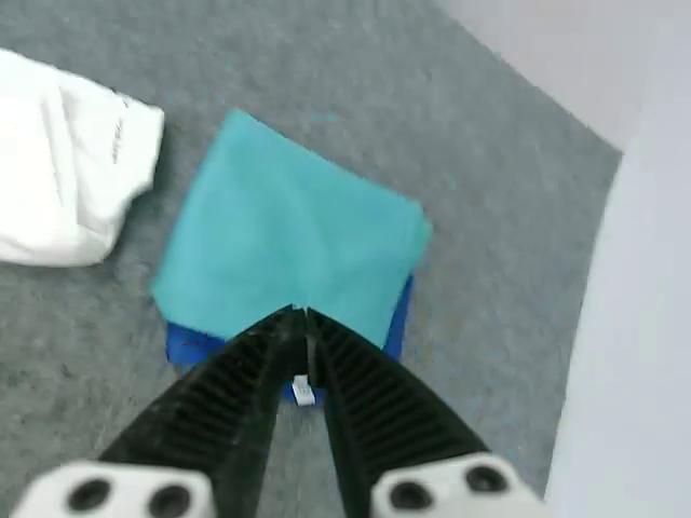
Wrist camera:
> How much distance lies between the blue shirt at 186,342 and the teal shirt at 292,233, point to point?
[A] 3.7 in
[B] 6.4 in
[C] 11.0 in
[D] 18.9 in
[A] 3.7 in
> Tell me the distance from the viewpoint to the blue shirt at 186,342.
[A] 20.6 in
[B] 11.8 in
[B] 11.8 in
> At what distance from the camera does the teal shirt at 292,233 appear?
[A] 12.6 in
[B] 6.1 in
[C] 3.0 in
[A] 12.6 in
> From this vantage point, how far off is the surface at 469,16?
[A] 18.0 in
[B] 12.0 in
[A] 18.0 in
